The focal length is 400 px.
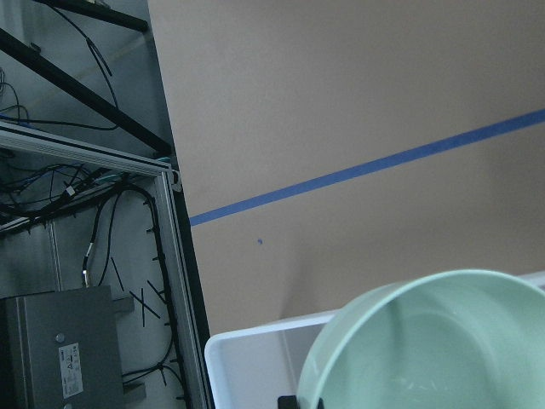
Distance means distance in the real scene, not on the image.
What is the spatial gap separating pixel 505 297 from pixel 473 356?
0.123 ft

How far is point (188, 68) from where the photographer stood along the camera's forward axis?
1.441 feet

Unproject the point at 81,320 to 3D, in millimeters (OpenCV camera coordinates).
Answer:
(-564, 336, 1165)

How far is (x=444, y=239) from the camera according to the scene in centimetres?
31.8

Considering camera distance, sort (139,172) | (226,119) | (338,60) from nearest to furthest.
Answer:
1. (338,60)
2. (226,119)
3. (139,172)

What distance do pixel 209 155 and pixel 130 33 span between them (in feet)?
4.76

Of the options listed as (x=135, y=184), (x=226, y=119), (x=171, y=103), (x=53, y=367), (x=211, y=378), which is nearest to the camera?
(x=211, y=378)

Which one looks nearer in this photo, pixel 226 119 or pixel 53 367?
pixel 226 119

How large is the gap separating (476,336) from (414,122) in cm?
19.0

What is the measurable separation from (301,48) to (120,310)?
123.7 centimetres

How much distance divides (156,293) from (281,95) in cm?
108.6

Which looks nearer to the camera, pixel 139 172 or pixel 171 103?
pixel 171 103

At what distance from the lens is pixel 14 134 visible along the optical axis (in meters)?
0.89

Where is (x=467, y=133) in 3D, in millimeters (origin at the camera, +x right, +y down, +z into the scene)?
(155, -59, 317)

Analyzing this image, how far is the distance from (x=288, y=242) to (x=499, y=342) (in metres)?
0.20

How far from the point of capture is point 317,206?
36.5cm

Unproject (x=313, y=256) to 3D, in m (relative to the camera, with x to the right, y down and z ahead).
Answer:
(0.037, 0.045, 0.363)

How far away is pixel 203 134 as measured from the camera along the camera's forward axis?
0.42 metres

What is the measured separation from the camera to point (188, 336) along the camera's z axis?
124.1 centimetres

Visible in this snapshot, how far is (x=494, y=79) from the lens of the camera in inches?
12.23

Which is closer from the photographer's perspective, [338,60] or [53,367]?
[338,60]

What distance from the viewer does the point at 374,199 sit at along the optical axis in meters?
0.34

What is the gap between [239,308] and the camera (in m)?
0.39
